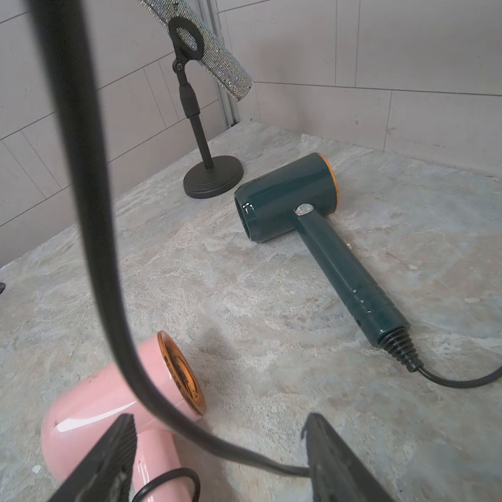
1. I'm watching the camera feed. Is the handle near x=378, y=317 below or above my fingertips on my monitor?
Above.
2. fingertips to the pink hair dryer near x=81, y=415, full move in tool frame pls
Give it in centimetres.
left 10.5; down 10.1; forward 8.0
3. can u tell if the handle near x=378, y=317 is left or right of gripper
right
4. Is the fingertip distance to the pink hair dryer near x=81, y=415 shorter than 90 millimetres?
No.
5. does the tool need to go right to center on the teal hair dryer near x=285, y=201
Yes.
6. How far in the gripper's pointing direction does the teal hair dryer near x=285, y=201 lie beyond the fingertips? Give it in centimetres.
27.2
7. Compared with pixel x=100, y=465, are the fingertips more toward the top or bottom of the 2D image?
Top.
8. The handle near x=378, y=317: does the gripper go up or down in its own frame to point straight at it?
down
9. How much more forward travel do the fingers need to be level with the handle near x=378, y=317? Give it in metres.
0.131
